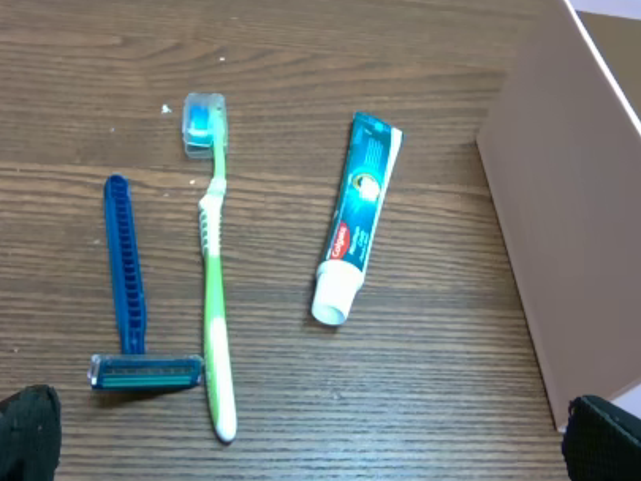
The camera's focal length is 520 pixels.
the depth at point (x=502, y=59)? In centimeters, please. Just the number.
39.0
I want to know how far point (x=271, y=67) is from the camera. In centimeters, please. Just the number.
34.2
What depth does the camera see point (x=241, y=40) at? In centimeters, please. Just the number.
35.6
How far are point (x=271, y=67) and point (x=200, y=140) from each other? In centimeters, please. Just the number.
9.5
